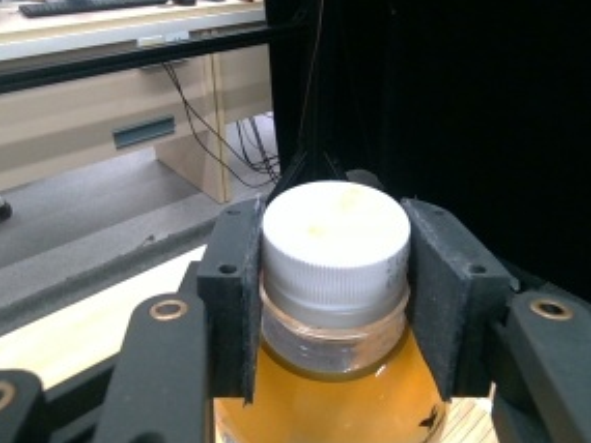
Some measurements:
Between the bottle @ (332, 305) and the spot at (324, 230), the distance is 0.014 m.
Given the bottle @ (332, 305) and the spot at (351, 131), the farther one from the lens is the spot at (351, 131).
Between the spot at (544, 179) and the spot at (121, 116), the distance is 1.253 m.
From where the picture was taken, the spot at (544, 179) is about 1.205 m away.
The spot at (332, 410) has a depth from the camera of 0.081 m.
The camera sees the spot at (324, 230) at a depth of 0.084 m.
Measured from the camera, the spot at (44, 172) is 1.344 m away.
